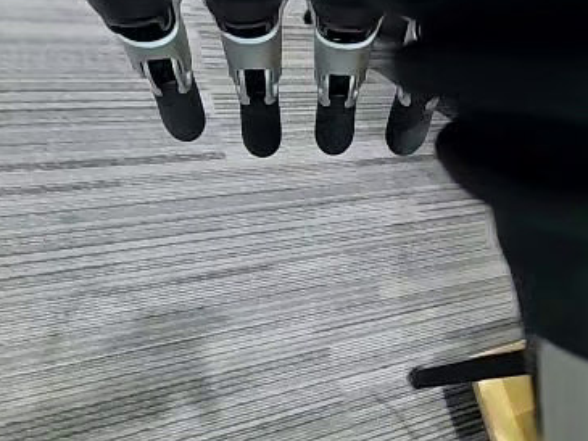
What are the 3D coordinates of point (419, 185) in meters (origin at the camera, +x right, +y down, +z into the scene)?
(0.181, -0.049, 0.734)

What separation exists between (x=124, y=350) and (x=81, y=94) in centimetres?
32.2

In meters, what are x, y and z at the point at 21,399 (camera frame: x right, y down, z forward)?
(-0.270, 0.179, 0.489)

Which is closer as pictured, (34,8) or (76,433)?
(76,433)

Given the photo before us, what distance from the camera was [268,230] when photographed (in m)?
0.635

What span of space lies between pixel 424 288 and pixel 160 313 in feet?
1.123

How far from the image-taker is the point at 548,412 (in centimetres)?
7.7

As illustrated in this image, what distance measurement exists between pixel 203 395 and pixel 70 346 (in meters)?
0.149

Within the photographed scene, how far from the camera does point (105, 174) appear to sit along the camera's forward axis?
0.601 metres

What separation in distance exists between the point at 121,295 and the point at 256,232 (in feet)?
0.581

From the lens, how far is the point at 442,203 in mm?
733

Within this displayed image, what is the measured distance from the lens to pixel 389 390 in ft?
1.972

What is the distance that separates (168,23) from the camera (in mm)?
138

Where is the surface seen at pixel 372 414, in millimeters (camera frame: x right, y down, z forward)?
(94, 232, 586)

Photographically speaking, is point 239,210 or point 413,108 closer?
point 413,108

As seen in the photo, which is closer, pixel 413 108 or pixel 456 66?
pixel 456 66

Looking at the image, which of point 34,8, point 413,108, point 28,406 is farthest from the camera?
point 34,8

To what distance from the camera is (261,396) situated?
1.827 ft

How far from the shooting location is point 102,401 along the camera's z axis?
1.671 feet

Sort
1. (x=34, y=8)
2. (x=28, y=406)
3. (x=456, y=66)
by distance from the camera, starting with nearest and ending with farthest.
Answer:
(x=456, y=66), (x=28, y=406), (x=34, y=8)

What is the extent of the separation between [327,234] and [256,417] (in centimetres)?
24.5

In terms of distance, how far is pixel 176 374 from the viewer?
54.0 cm

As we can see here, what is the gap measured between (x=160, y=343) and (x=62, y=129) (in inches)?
11.10
